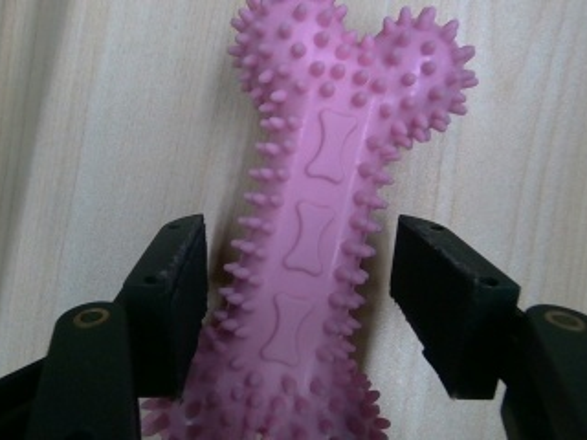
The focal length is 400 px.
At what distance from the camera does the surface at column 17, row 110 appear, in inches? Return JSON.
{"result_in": 4.4}
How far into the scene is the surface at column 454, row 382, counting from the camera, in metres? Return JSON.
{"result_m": 0.074}
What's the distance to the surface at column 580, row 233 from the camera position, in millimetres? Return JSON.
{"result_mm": 123}
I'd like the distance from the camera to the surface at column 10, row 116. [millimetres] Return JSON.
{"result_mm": 110}
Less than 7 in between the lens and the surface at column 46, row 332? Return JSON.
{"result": true}
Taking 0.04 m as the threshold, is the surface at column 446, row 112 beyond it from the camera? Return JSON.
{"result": true}
